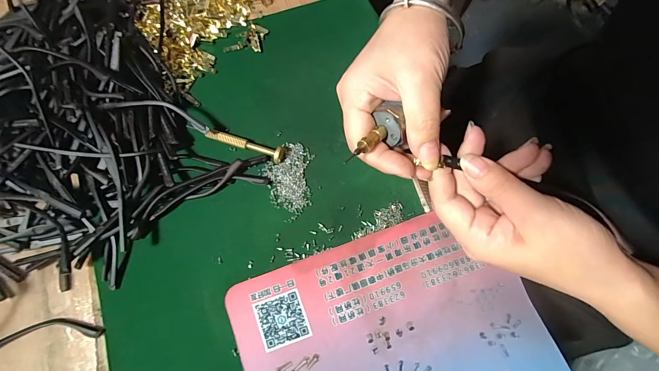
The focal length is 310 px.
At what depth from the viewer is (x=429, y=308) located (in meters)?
0.251

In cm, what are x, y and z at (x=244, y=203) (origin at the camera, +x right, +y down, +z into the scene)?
(-7.6, 1.6, 27.5)

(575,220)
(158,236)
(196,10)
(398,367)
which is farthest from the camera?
(196,10)

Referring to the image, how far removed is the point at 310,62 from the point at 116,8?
0.657ft

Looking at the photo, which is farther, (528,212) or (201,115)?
(201,115)

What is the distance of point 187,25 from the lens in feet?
0.998

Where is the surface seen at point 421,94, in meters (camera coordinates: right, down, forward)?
(0.053, -0.053, 0.180)

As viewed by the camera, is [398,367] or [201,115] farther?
[201,115]

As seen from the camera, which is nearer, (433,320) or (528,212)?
(528,212)

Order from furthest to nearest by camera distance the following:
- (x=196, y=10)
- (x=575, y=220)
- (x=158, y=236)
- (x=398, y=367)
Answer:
(x=196, y=10), (x=158, y=236), (x=398, y=367), (x=575, y=220)

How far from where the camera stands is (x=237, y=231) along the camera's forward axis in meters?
0.270

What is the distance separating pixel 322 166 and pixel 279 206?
0.053m

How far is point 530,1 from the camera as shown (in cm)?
124.1

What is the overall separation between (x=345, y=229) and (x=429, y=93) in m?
0.135

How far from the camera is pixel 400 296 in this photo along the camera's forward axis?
0.833 ft

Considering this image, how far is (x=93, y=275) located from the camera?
262mm

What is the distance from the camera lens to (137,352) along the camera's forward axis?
0.819 ft

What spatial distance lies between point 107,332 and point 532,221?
32.1cm

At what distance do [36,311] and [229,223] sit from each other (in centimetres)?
17.1

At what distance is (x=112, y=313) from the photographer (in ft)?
0.834

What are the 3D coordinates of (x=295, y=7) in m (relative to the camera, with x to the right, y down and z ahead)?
(-0.035, -0.184, 0.319)

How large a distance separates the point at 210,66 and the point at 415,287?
277mm

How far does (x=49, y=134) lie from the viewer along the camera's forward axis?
268 millimetres
